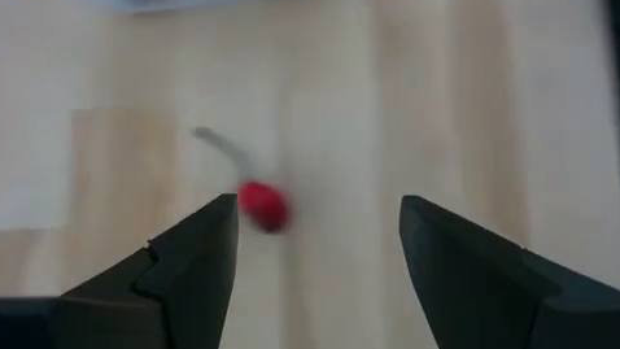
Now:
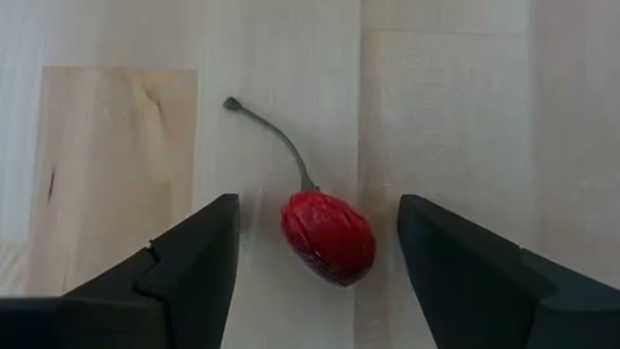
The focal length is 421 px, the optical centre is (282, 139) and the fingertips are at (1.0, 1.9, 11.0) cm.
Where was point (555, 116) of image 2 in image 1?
[386, 135]
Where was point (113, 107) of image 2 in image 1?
[123, 134]
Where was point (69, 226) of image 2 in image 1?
[95, 216]
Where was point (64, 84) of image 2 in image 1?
[86, 122]
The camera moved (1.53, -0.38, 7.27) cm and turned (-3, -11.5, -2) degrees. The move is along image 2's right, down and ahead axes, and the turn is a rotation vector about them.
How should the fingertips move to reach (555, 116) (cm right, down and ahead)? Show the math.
In image 1: (386, 135)
Lens distortion: small
Corrected for the turn = (386, 135) rotated by (3, 11.5, 2) degrees = (482, 117)
Parallax in x = 482 - 555 = -73 px
Pixels from centre = 482 - 282 = 200 px
Depth = (focal length * move right - pixels from centre * move ahead) / parallax = (421 * 1.53 - 200 * 7.27) / (-73) = (644.13 - 1454) / (-73) = -809.87 / (-73) = 11.1 cm
Right of the camera = (x - centre x) * depth / focal length = (555 - 282) * 11.1 / 421 = 7.2 cm
Down from the camera = (y - centre y) * depth / focal length = (116 - 139) * 11.1 / 421 = -0.6 cm
From the fingertips = (right, down, depth) - fingertips = (7.2, -0.6, 11.1) - (1.0, 1.9, 11.0) = (6.2, -2.5, 0.1) cm
Would closing now pinch that exact spot? no
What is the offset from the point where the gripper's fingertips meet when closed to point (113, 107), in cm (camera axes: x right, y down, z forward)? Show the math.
In image 1: (123, 134)
Lens distortion: small
Corrected for the turn = (123, 134) rotated by (3, 11.5, 2) degrees = (214, 109)
Parallax in x = 214 - 113 = 101 px
Pixels from centre = 214 - 282 = -68 px
Depth = (focal length * move right - pixels from centre * move ahead) / parallax = (421 * 1.53 - (-68) * 7.27) / 101 = (644.13 - (-494.36)) / 101 = 1138.49 / 101 = 11.3 cm
Right of the camera = (x - centre x) * depth / focal length = (113 - 282) * 11.3 / 421 = -4.5 cm
Down from the camera = (y - centre y) * depth / focal length = (107 - 139) * 11.3 / 421 = -0.9 cm
From the fingertips = (right, down, depth) - fingertips = (-4.5, -0.9, 11.3) - (1.0, 1.9, 11.0) = (-5.5, -2.8, 0.3) cm
Would closing now pinch that exact spot? no
